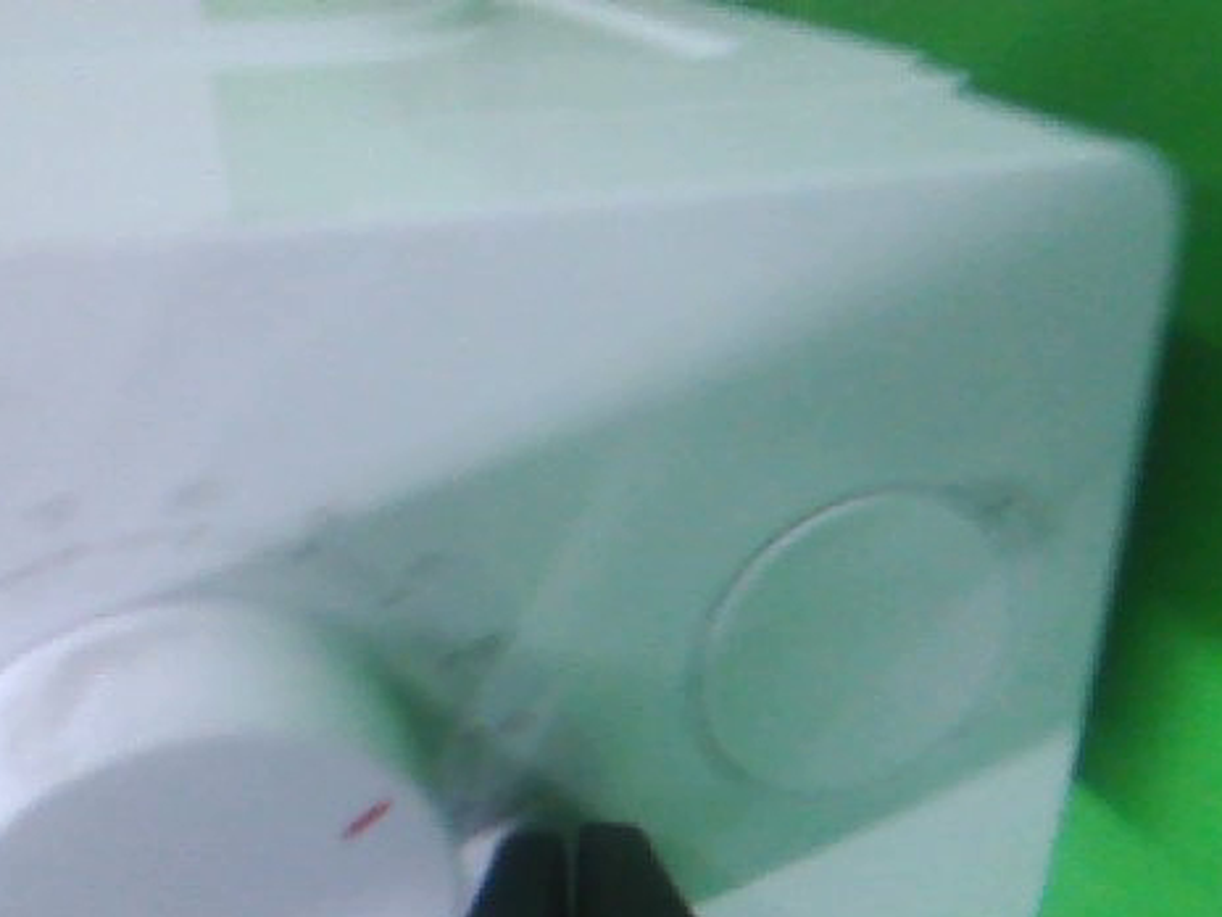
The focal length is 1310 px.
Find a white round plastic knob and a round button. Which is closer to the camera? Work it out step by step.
White round plastic knob: at (201, 881), depth ~ 9.2 cm
Round button: at (857, 639), depth ~ 12.0 cm
Compare the depths: 9.2 < 12.0
Closer: white round plastic knob
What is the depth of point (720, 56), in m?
0.15
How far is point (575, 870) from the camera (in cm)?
11.1
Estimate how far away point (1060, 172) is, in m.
0.11
